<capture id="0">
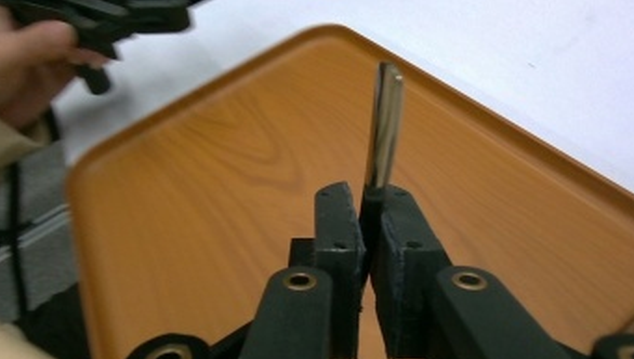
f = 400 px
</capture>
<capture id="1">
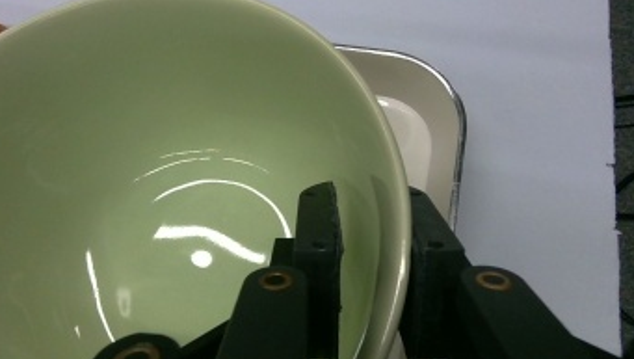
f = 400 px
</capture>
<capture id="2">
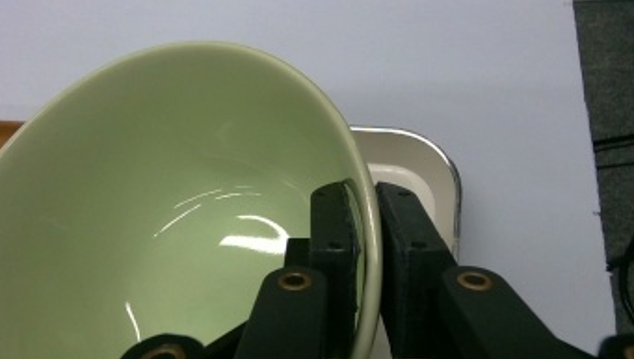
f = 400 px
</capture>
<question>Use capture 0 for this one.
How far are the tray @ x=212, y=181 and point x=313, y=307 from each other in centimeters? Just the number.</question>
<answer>23.6</answer>
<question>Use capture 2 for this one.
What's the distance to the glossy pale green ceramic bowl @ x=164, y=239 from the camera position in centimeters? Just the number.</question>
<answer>17.1</answer>
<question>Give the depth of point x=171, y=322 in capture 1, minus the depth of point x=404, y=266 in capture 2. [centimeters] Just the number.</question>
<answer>3.9</answer>
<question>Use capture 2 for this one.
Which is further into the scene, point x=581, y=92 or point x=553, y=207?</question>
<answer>point x=581, y=92</answer>
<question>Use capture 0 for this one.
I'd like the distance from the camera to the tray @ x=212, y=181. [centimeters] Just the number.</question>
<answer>28.7</answer>
